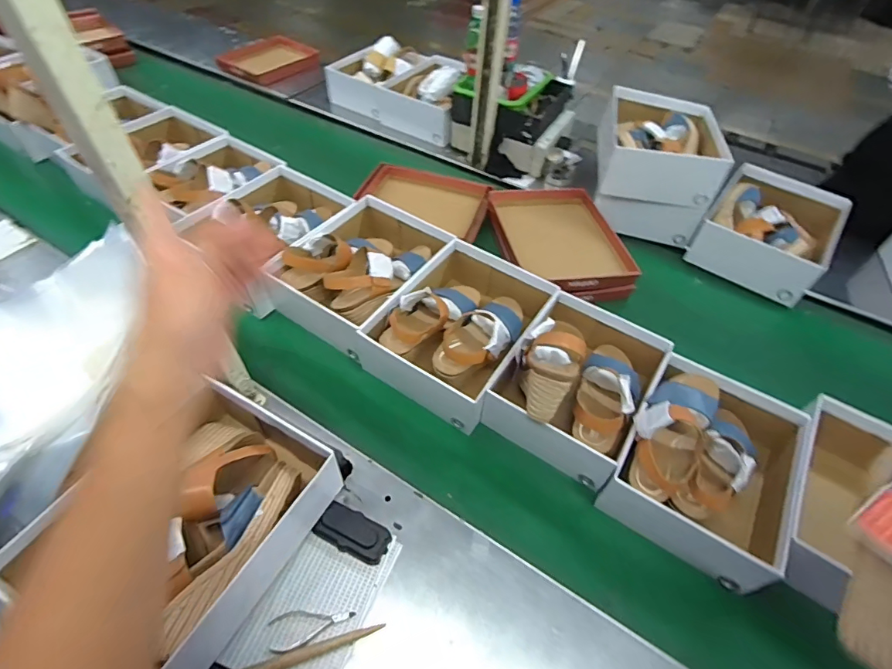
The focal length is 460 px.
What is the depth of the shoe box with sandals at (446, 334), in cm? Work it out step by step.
Endpoints: (493, 255), (408, 397)
True size ~ 30.2 cm
Apparent size = sqrt((493 - 408)**2 + (397 - 255)**2) = 165 px
Distance = focal length * true size / apparent size = 460 * 30.2 / 165 = 84.2 cm
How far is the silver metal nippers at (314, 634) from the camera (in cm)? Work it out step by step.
Endpoints: (269, 649), (356, 612)
True size ~ 11.8 cm
Apparent size = sqrt((356 - 269)**2 + (649 - 612)**2) = 95 px
Distance = focal length * true size / apparent size = 460 * 11.8 / 95 = 57.1 cm
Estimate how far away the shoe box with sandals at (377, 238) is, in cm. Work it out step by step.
Endpoints: (397, 209), (302, 327)
True size ~ 30.0 cm
Apparent size = sqrt((397 - 302)**2 + (327 - 209)**2) = 151 px
Distance = focal length * true size / apparent size = 460 * 30.0 / 151 = 91.4 cm
